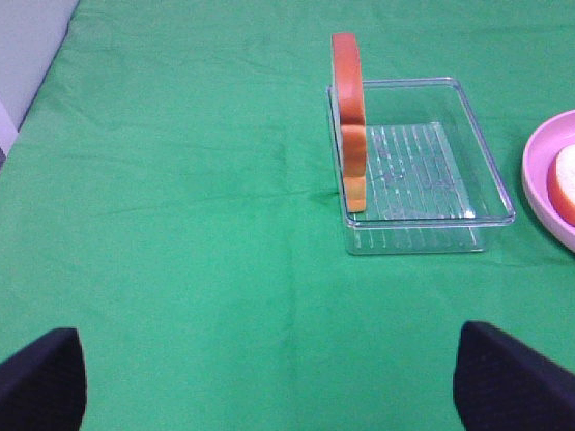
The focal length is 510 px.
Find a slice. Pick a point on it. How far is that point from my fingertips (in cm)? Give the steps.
Where the fingertips would meet: pixel (267, 360), depth ≈ 12.1 cm
Slice: pixel (347, 75), depth ≈ 39.8 cm
Ahead = object depth − fingertip depth = 39.8 − 12.1 = 27.7 cm
Right of the fingertips ≈ 6.2 cm
Down from the fingertips ≈ -14.9 cm
Distance = √(ahead² + right² + down²) = √(27.7² + 6.2² + (-14.9)²) = 32.1 cm
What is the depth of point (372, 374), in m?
0.375
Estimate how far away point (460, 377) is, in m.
0.118
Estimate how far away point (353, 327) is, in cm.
39.9
